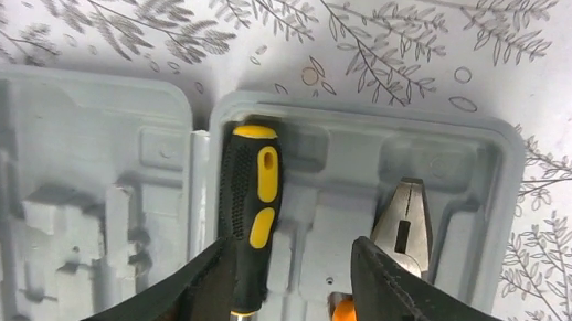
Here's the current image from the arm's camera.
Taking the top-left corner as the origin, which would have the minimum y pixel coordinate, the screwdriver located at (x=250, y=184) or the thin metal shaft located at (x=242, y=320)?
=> The screwdriver
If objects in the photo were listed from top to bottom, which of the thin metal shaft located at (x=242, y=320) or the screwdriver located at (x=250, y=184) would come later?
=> The thin metal shaft
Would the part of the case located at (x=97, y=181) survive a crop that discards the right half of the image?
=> Yes
